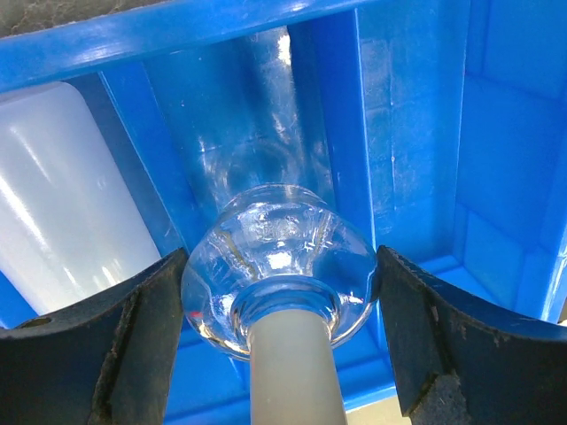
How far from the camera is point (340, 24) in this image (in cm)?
12.9

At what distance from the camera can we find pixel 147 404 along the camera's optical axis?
3.84 inches

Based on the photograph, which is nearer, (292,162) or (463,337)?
(463,337)

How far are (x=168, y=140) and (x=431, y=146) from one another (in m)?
0.151

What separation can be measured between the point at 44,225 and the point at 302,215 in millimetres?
101

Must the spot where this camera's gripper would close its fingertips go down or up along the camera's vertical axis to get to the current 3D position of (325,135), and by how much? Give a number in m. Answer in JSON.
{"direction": "up", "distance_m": 0.062}

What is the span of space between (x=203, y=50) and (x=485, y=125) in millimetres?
154

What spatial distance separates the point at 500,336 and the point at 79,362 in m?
0.079

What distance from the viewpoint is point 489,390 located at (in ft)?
0.216

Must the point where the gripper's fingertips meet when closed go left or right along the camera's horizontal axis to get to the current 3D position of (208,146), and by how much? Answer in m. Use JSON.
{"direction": "left", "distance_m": 0.040}

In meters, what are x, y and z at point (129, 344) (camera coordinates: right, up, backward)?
(-0.040, -0.033, -0.087)

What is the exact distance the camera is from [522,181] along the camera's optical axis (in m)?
0.176

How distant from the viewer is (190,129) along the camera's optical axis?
0.177m

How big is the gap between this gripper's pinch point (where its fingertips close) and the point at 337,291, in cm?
3.9

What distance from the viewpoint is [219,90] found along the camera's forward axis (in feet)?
0.557

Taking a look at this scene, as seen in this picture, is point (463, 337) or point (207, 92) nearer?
point (463, 337)

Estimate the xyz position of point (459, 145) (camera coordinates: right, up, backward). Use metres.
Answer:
(0.105, 0.042, -0.212)

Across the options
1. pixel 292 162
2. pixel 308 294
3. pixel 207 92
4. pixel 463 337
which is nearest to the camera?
pixel 463 337

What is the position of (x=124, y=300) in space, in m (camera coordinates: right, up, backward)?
(-0.042, -0.022, -0.088)

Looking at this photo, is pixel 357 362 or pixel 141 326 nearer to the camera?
pixel 141 326

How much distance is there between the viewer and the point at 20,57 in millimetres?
81

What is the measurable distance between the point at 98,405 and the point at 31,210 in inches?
3.50

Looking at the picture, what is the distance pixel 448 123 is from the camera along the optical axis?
203 millimetres

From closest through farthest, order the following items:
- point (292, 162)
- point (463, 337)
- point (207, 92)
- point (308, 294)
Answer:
point (463, 337) → point (308, 294) → point (207, 92) → point (292, 162)

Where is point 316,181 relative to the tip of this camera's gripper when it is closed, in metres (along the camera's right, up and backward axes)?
(0.018, 0.037, -0.055)

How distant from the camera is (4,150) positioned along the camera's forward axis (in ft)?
0.379

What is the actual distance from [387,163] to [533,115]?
0.076 m
